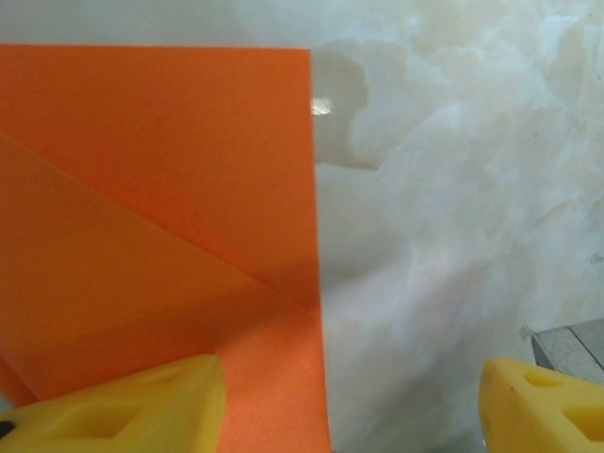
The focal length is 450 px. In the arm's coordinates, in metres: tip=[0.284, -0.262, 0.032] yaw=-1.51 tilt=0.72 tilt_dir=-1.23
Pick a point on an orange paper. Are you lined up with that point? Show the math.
Orange paper: pixel (154, 204)
Spot straight below the gripper: (308, 345)
Error right in the picture ≈ -0.031 m
Error up in the picture ≈ 0.038 m
Picture right, in the arm's axes = (cos(yaw), sin(yaw)) = (cos(-1.51), sin(-1.51)) = (0.061, -0.998)
Picture up, in the arm's axes = (-sin(yaw), cos(yaw)) = (0.998, 0.061)
Move = error right · picture right + error up · picture up = -0.031 · (0.061, -0.998) + 0.038 · (0.998, 0.061) = (0.036, 0.033) m
Target = tip + move = (0.284, -0.262) + (0.036, 0.033) = (0.320, -0.229) m
Length of the move = √(0.036² + 0.033²) = 0.049 m
Lined up (within 0.02 m)? 0.049 ≥ 0.02, so no
